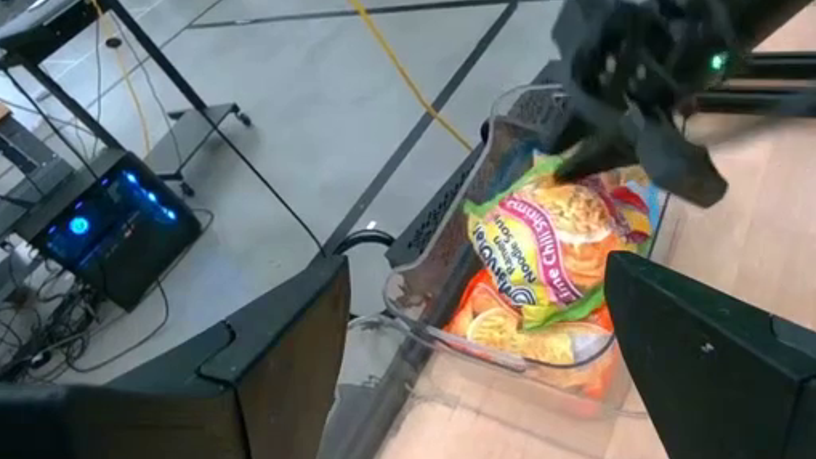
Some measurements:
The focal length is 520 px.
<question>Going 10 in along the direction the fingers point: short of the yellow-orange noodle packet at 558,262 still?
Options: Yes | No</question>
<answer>No</answer>
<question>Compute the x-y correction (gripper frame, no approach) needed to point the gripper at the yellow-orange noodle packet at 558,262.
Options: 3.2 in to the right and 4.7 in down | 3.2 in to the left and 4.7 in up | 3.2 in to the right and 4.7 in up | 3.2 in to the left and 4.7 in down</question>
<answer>3.2 in to the right and 4.7 in down</answer>
